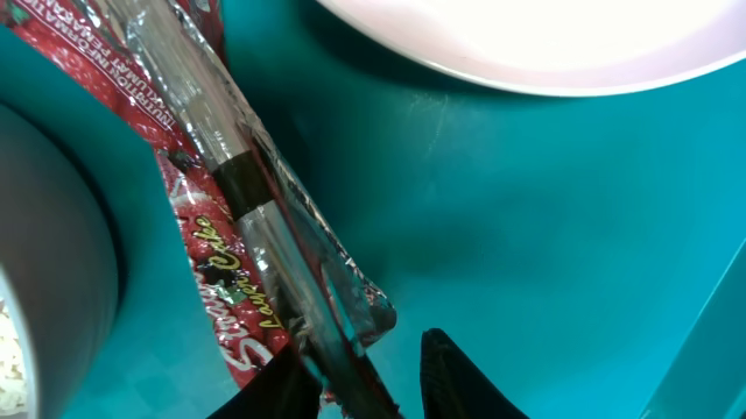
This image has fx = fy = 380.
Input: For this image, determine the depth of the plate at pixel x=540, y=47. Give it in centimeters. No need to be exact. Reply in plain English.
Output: The camera sees the plate at pixel x=540, y=47 at a depth of 9 cm.
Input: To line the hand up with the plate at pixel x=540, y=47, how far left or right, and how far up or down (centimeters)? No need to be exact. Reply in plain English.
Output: To point right at the plate at pixel x=540, y=47, I need to shift 4 cm right and 7 cm up.
